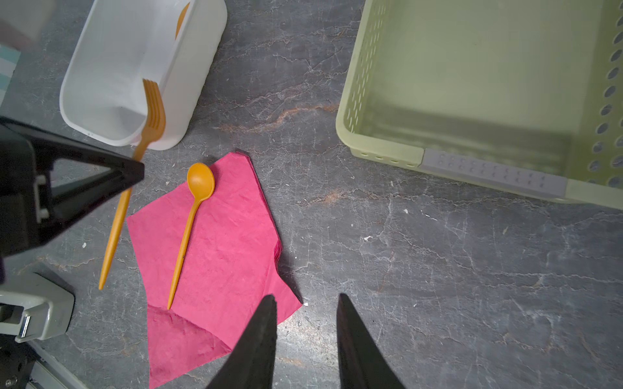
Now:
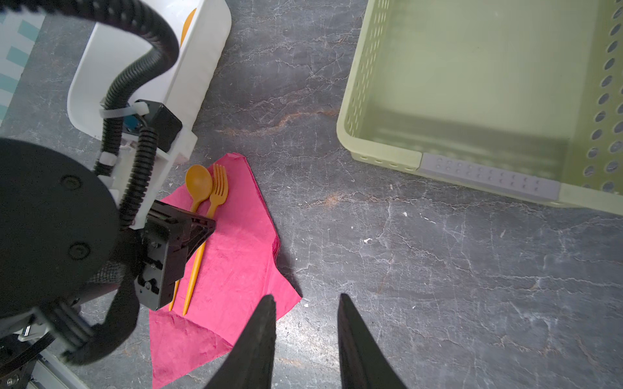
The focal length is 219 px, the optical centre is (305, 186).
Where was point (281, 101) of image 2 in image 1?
[279, 96]
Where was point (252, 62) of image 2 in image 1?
[249, 56]
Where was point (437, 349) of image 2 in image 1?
[439, 347]
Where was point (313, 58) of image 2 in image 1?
[312, 52]
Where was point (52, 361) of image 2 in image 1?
[51, 362]
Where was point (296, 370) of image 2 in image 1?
[296, 369]
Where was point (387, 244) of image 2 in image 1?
[388, 242]
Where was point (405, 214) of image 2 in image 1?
[406, 211]
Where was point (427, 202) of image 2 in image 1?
[428, 198]
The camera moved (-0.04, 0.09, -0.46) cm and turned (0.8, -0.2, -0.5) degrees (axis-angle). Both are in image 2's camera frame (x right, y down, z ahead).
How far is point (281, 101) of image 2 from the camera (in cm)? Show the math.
Match in image 1: (279, 96)
Lens distortion: small
Without the rotation = (279, 96) rotated by (-0.8, 0.2, 0.5) degrees = (281, 99)
Shift in y = 99 − 101 = -2 px, too small to triangulate
Estimated depth ≈ 28.3 cm
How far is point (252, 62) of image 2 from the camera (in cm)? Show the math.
Match in image 1: (249, 56)
Lens distortion: small, but non-square pixels can throw off triangulation
Estimated depth ≈ 30.3 cm
